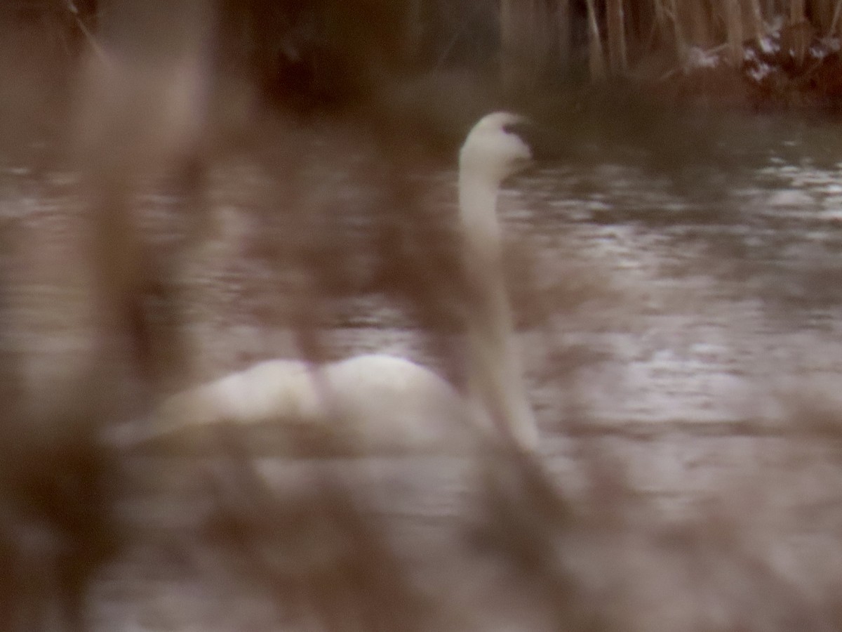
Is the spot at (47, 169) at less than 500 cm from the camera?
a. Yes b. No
a. Yes
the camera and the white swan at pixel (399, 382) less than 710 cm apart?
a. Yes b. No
a. Yes
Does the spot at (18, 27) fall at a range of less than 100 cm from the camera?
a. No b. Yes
a. No
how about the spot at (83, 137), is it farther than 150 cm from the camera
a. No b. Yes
b. Yes
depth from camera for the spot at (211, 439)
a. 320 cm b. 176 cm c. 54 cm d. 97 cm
a. 320 cm
